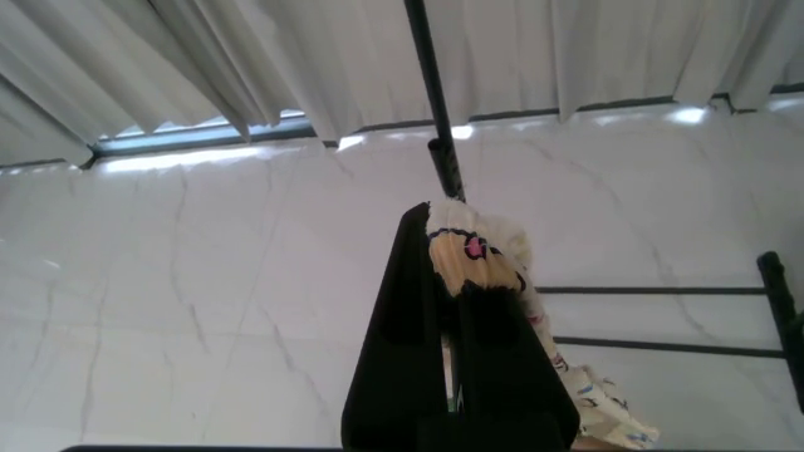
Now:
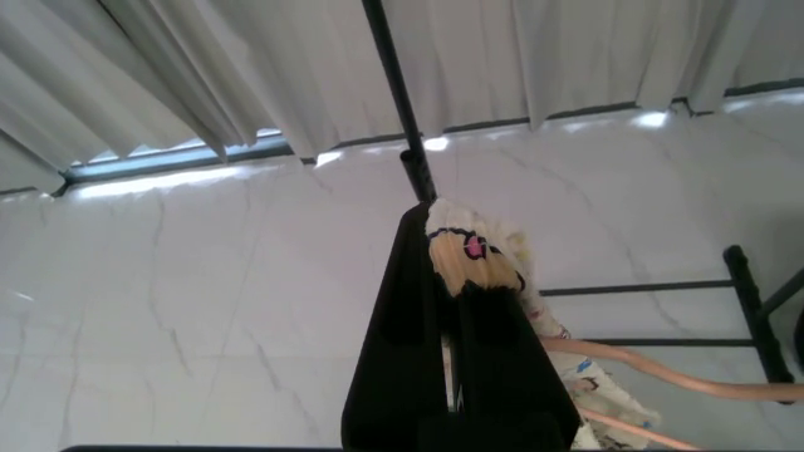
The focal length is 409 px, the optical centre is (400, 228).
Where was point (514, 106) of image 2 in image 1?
[544, 96]
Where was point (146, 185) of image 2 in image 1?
[170, 161]
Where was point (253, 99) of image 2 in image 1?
[278, 80]
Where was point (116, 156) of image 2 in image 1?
[142, 131]
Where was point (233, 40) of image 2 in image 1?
[260, 19]
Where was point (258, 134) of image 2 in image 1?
[281, 115]
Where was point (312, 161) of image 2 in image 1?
[334, 144]
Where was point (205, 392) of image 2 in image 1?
[221, 368]
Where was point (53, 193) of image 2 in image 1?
[81, 166]
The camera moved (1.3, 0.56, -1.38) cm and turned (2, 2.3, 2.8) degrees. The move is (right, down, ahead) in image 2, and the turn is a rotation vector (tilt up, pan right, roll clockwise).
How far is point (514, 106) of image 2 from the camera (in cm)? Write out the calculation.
In image 1: (544, 96)
Lens distortion: small
Corrected for the turn = (544, 96) rotated by (-2, -2.3, -2.8) degrees = (518, 107)
Disparity in x = 518 - 514 = 4 px, too small to triangulate
Depth ≈ 154.4 cm
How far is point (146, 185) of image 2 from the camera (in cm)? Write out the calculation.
In image 1: (170, 161)
Lens distortion: small
Corrected for the turn = (170, 161) rotated by (-2, -2.3, -2.8) degrees = (146, 186)
Disparity in y = 186 - 185 = 1 px, too small to triangulate
Depth ≈ 192.8 cm
